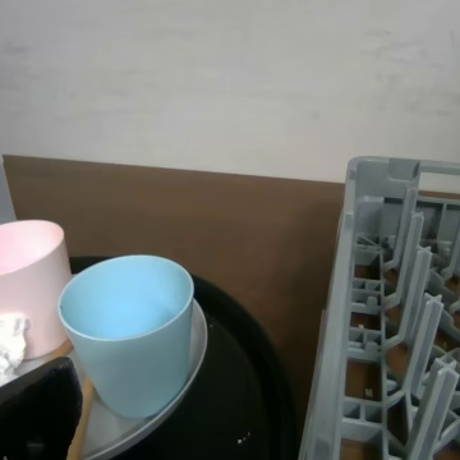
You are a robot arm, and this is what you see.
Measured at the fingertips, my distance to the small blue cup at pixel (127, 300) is 20.8 cm.
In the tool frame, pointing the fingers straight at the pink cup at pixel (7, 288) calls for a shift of 17.3 cm left and 7.3 cm down.
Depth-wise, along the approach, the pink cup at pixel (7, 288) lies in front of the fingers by 15.2 cm.
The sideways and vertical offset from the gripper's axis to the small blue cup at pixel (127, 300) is 10.0 cm left and 8.8 cm down.
